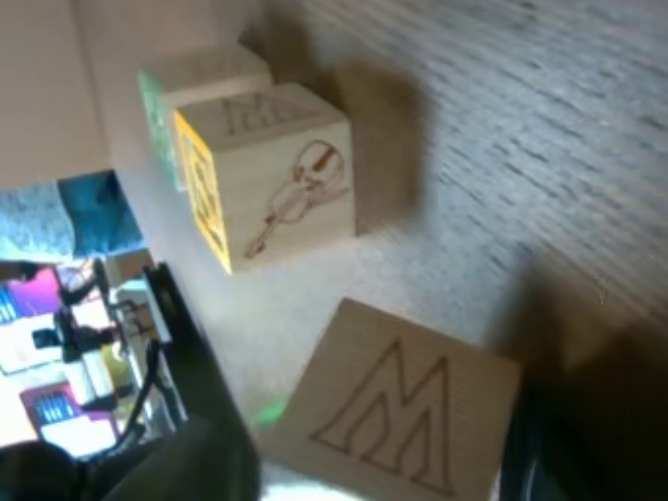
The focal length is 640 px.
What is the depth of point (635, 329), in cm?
7.4
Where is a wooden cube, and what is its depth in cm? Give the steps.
Pixel: (386, 441)
Edges: (288, 409), (489, 487)
Span in the image = √((489 − 288)² + (487 − 409)²) = 216 px
True span ≈ 2.9 cm
Distance = focal length × true span ÷ span in the image = 640 × 2.9 ÷ 216 = 8.6 cm
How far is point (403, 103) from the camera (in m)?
0.11
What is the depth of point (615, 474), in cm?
8.4
